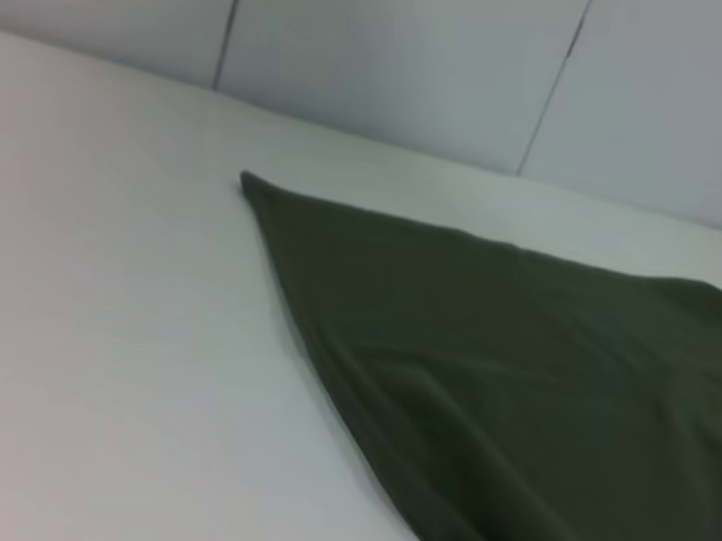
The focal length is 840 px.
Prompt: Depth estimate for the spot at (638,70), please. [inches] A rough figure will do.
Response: Maybe 42 inches.

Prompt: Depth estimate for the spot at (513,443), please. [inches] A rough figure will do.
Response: Maybe 16 inches.

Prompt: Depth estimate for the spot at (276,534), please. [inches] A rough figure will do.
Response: Maybe 11 inches.

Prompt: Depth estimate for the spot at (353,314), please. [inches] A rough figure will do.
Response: Maybe 19 inches.

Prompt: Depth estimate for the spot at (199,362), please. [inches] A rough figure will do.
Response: Maybe 15 inches.

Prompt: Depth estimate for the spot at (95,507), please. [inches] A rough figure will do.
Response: Maybe 11 inches.

